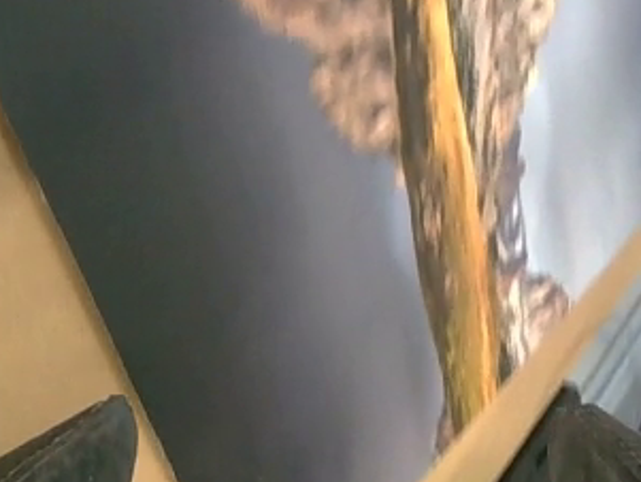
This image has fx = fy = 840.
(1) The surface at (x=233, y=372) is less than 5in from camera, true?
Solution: no
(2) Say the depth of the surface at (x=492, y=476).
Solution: Roughly 40.6cm.
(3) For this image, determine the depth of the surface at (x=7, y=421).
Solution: Close to 20.8cm.
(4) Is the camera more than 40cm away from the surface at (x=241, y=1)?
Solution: no
